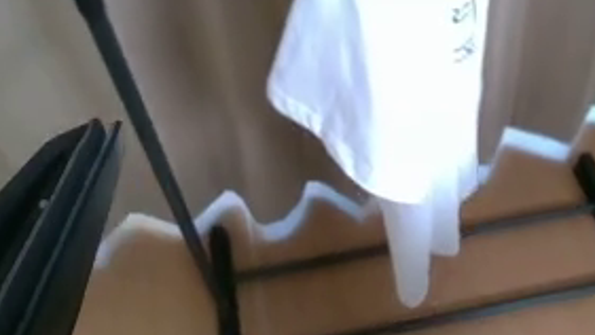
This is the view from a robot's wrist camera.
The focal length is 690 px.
From the viewpoint of this photo, point x=210, y=115 is four feet away.
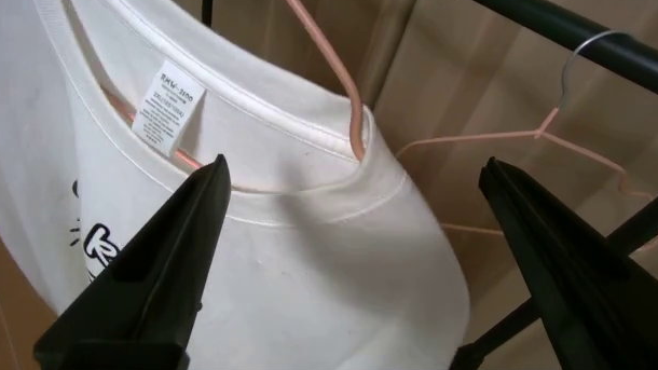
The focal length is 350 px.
From the viewpoint of this photo, point x=394, y=11 is two feet away.
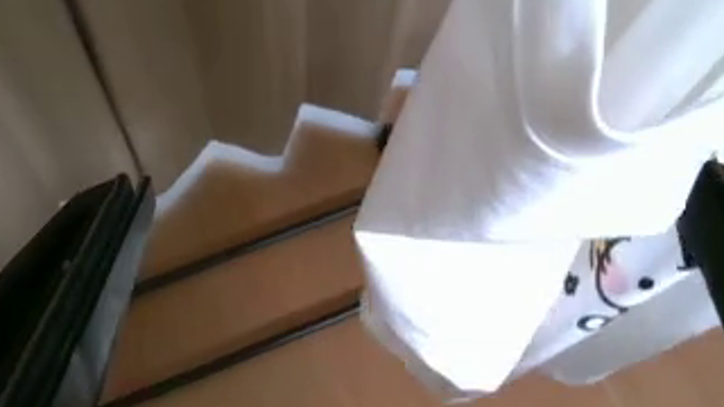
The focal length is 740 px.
From the viewpoint of this photo, point x=177, y=41 is three feet away.
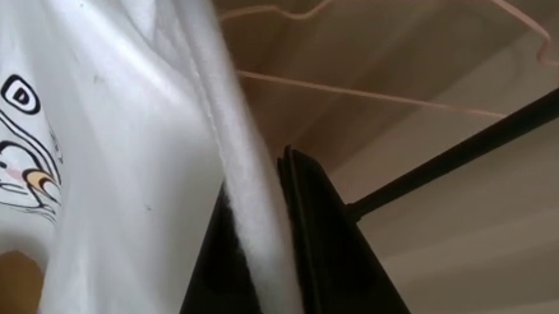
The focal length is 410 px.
From the viewpoint of this photo, point x=453, y=209 is two feet away.
